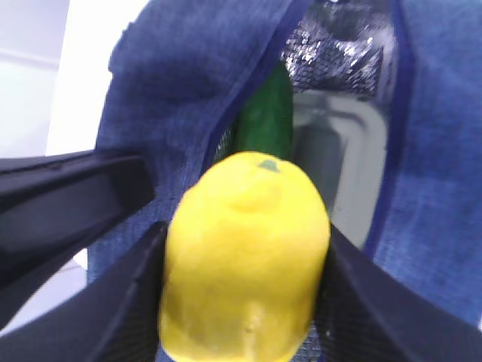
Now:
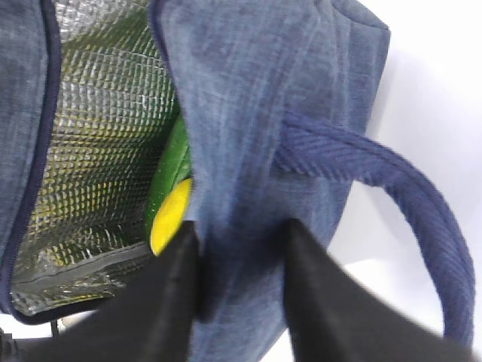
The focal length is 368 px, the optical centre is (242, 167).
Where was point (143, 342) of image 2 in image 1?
on the gripper
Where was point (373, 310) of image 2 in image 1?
on the gripper
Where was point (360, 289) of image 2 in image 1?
on the gripper
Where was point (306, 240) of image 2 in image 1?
on the gripper
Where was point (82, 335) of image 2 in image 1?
on the gripper
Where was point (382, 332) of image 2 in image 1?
on the gripper
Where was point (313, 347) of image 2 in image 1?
on the gripper
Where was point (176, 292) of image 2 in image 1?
on the gripper
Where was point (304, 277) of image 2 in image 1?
on the gripper
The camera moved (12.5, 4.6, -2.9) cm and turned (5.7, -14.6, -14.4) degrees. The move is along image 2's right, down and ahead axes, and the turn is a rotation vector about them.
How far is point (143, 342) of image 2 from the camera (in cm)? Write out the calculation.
In image 1: it moves with the camera, so can't triangulate
Estimated depth ≈ 6.1 cm
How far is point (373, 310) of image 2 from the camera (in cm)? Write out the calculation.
In image 1: it moves with the camera, so can't triangulate
Estimated depth ≈ 7.1 cm
